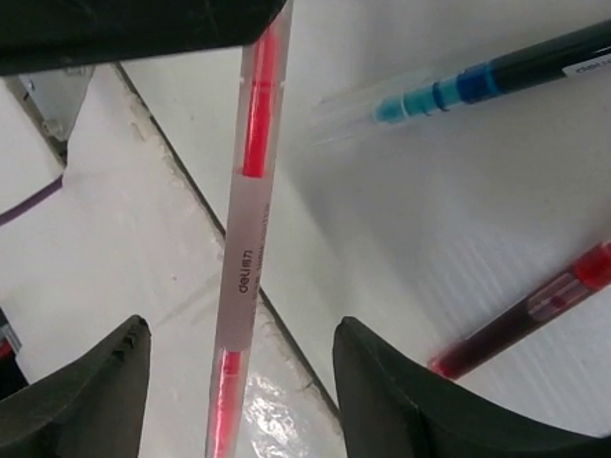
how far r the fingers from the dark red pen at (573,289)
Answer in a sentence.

The distance from the fingertips to the dark red pen at (573,289) is 89 mm.

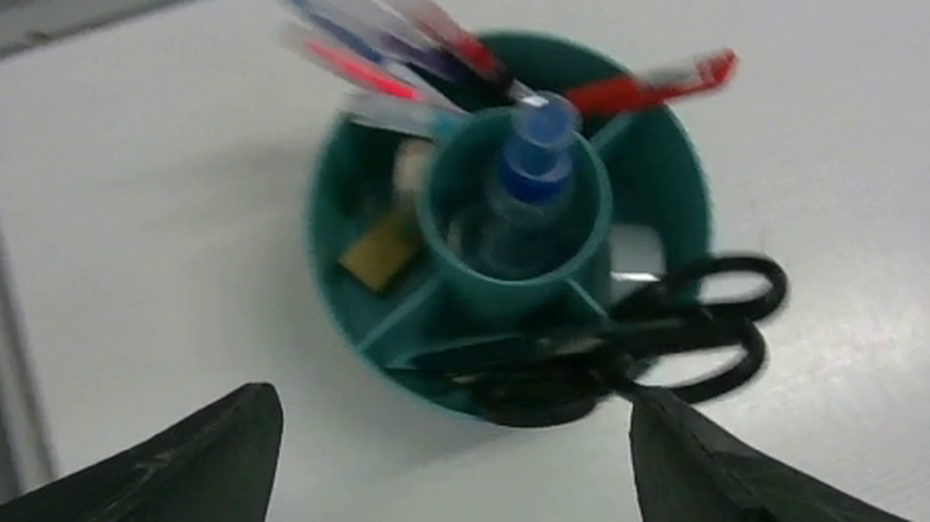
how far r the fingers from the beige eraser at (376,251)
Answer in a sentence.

The distance from the fingertips to the beige eraser at (376,251) is 193 mm.

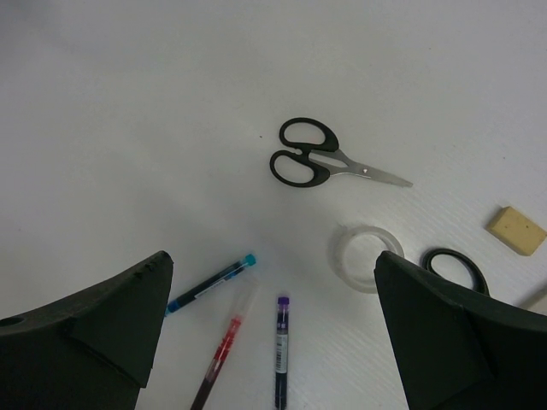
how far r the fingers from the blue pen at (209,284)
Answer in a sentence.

The distance from the fingertips to the blue pen at (209,284) is 146 mm.

